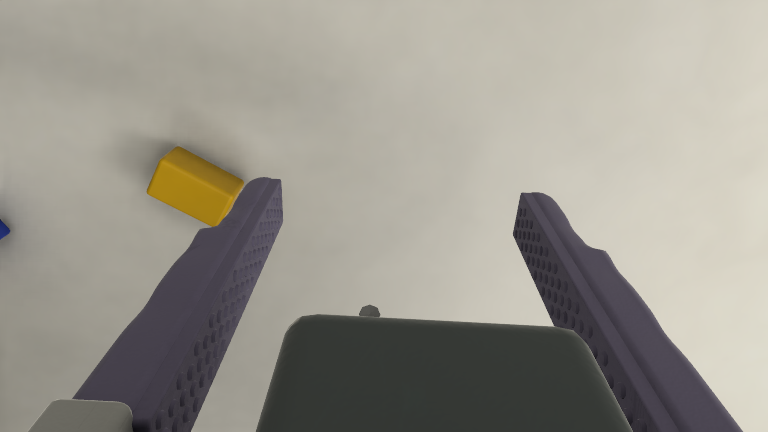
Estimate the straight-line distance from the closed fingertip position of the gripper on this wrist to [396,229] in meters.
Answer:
0.075

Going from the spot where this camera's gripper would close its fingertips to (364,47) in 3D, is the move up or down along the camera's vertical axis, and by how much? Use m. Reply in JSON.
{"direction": "up", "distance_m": 0.068}

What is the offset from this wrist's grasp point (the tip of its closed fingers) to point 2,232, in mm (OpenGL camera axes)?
(-195, -11, -73)

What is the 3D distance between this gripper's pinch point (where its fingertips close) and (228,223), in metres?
0.060

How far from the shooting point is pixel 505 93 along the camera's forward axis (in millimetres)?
212

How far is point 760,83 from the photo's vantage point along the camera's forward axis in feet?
0.683

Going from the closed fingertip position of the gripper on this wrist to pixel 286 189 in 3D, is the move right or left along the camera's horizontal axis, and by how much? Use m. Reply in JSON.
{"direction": "left", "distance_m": 0.053}

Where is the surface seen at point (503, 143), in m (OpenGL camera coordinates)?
(0.055, 0.033, -0.222)

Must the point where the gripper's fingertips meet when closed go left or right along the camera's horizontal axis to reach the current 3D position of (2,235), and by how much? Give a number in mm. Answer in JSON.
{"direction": "left", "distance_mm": 195}

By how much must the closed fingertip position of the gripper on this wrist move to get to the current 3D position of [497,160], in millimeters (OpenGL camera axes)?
(47, 23, -57)

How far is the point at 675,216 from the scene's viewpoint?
0.779 ft

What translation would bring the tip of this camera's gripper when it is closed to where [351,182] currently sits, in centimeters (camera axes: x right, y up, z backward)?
(-2.1, 1.3, -6.4)

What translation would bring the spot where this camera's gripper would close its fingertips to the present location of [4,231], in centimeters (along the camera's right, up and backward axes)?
(-19.5, -1.1, -7.4)

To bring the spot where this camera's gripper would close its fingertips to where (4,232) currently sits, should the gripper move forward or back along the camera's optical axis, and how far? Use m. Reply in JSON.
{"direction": "forward", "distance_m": 0.074}

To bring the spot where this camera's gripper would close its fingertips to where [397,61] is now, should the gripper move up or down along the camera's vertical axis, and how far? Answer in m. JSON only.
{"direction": "up", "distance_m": 0.063}

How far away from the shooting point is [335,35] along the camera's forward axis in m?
0.202

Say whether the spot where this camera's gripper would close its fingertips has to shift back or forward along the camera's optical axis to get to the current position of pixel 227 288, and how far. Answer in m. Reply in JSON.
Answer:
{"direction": "back", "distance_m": 0.057}
